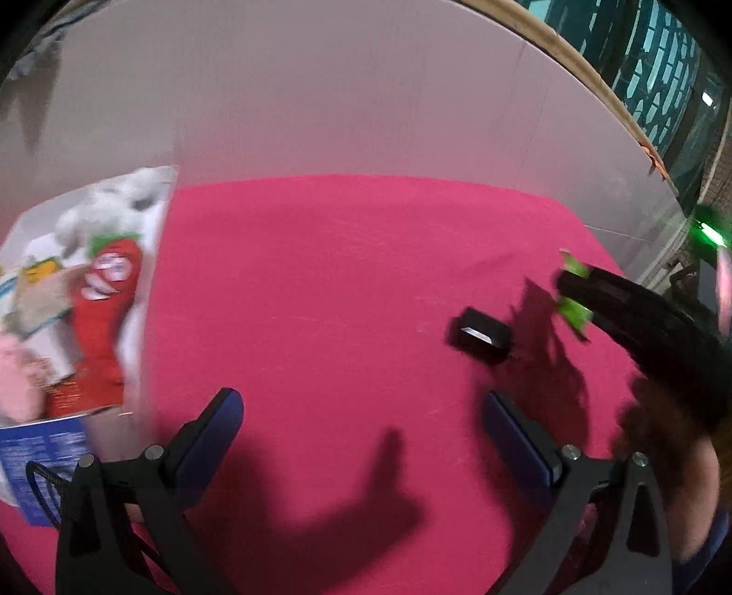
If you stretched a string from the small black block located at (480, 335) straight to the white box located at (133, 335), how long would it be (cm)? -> 24.9 cm
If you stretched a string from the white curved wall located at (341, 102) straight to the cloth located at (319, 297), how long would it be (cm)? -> 21.2 cm
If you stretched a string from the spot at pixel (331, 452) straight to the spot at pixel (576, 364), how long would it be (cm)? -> 23.9 cm
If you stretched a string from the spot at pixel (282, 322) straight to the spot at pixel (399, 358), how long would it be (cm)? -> 8.4 cm
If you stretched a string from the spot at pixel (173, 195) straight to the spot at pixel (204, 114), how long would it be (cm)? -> 9.8 cm
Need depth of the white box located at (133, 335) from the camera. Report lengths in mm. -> 149 mm
